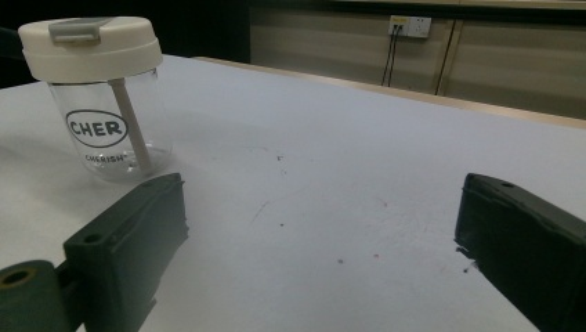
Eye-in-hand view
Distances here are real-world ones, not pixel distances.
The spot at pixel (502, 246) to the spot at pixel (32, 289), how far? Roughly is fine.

approx. 10 cm

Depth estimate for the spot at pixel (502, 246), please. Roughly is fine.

approx. 8 cm

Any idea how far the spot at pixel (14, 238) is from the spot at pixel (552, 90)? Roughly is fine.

approx. 166 cm

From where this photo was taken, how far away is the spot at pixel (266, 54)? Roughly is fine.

approx. 170 cm

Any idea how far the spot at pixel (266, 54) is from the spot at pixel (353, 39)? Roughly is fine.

approx. 50 cm

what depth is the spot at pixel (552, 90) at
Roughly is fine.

approx. 123 cm

